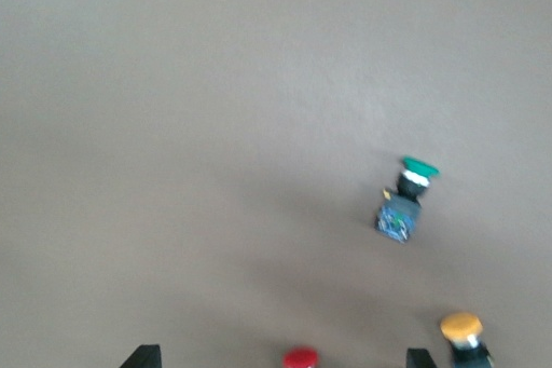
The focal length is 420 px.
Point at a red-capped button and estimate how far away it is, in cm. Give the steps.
Location: (299, 358)
Endpoints: (283, 359), (317, 359)
Apparent span = 317 − 283 = 34 px
Actual span ≈ 3.7 cm
Depth = focal length × actual span / apparent span = 420 × 3.7 / 34 = 45.7 cm
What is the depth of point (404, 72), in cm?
40.9
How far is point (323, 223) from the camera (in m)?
0.440
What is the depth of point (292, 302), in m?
0.456
